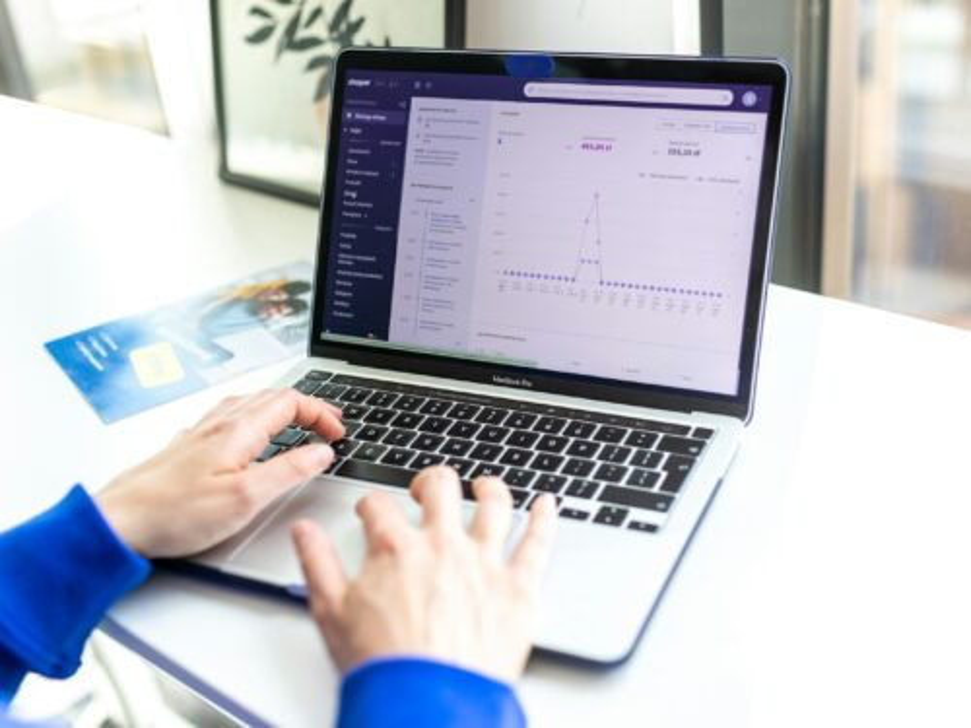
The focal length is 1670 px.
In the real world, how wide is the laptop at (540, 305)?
0.284 metres
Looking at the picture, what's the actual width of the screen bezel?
0.281 metres
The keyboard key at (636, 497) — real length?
0.040 metres
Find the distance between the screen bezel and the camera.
1.045 metres
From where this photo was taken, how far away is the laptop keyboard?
1.006 metres
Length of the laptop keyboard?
0.248 metres
